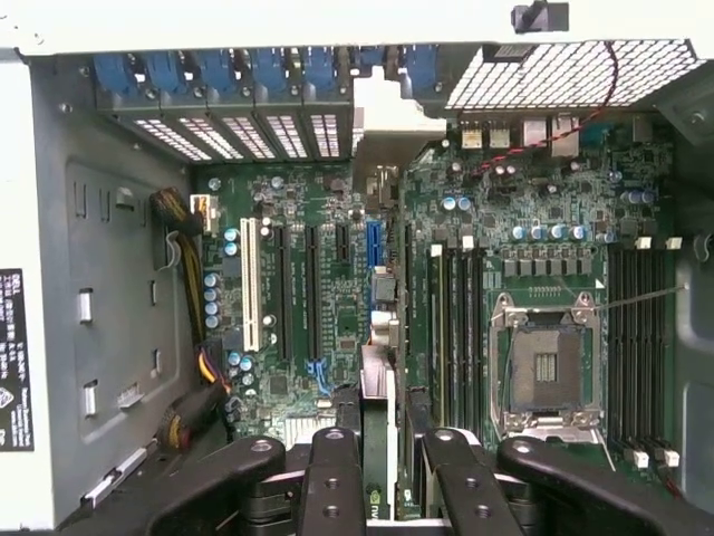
Question: If this photo is mirrored horizontally, which side of the gpu at (378, 381) will the empty processor socket at (548, 370) be on, left or right?
Answer: left

Question: Which way should the camera pan to push the empty processor socket at (548, 370) further from the centre of the view, right or left?
Answer: left

